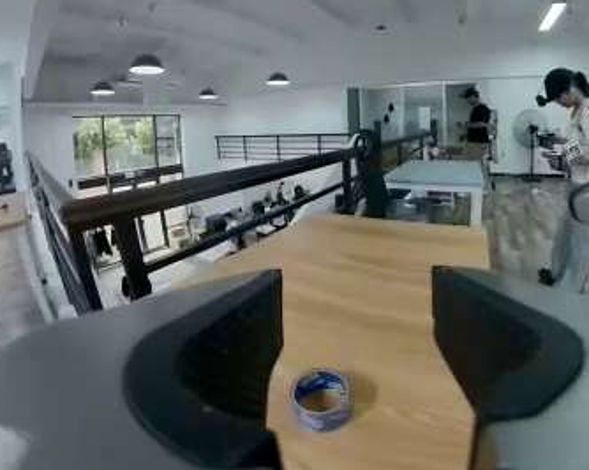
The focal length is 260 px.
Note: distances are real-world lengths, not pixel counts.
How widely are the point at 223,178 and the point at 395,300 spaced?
0.733 meters

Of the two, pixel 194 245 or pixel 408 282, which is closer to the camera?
pixel 408 282

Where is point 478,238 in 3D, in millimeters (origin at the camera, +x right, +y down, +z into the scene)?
(656, 51, 840)

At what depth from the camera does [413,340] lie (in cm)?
52.0

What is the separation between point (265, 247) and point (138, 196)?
458mm

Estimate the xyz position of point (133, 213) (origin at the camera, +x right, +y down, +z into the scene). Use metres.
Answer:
(-0.477, -0.038, 0.780)

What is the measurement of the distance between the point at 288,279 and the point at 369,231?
1.401ft

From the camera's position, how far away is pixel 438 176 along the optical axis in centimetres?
190.1

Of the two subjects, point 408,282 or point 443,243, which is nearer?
point 408,282

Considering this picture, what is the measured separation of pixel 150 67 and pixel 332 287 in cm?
432.7

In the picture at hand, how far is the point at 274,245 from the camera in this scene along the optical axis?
1033mm

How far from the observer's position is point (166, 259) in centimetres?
92.7

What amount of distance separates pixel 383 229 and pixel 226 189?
0.636 metres

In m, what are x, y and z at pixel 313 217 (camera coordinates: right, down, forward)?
(0.086, -0.081, 1.286)

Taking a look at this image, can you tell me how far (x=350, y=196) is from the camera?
1854 millimetres

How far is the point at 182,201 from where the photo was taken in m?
0.894

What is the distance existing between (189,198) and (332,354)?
2.171 ft

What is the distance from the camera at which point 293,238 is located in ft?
3.534

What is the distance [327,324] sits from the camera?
0.614 metres

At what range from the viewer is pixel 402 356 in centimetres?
49.2
